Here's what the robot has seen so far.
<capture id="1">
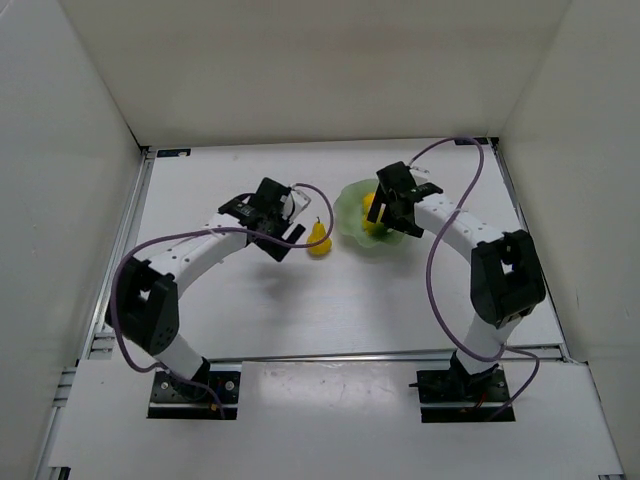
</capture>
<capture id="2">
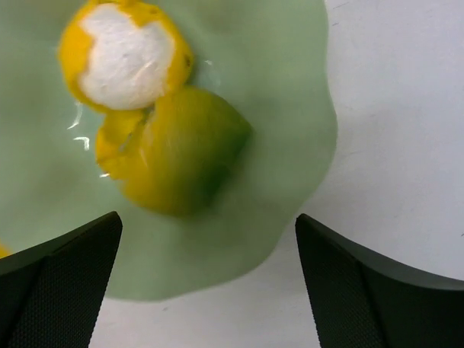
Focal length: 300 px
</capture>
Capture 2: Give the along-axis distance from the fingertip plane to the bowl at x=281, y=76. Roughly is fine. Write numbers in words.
six centimetres
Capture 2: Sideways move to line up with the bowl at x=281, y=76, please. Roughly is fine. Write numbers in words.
right: four centimetres
